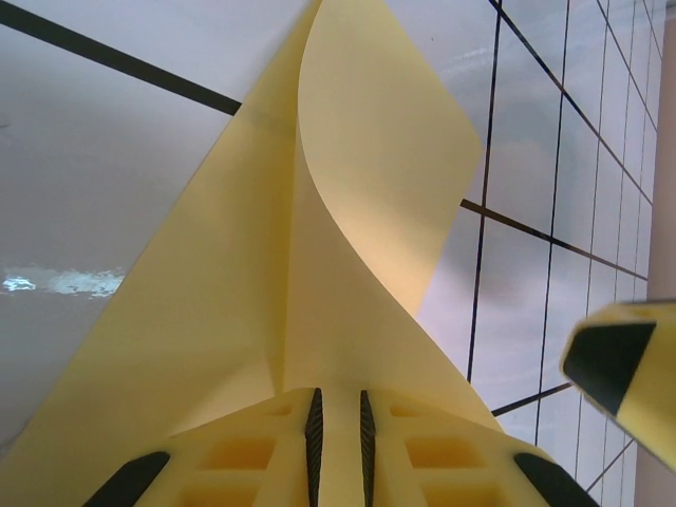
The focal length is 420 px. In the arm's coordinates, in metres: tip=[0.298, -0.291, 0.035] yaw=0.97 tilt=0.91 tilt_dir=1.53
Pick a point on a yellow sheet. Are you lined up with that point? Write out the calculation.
Yellow sheet: at (280, 280)
Going straight down, the gripper lands at: (269, 382)
Offset right in the image ≈ 0.004 m
Offset up in the image ≈ 0.027 m
Image right, in the arm's axes = (cos(yaw), sin(yaw)) = (cos(0.97), sin(0.97)) = (0.565, 0.825)
Image up, in the arm's axes = (-sin(yaw), cos(yaw)) = (-0.825, 0.565)
Move = offset right × image right + offset up × image up = 0.004 × (0.565, 0.825) + 0.027 × (-0.825, 0.565) = (-0.020, 0.019) m
Target = tip + move = (0.298, -0.291) + (-0.020, 0.019) = (0.278, -0.272) m
Length of the move = √((-0.020)² + 0.019²) = 0.028 m
Lined up (within 0.02 m)? 0.028 ≥ 0.02, so no
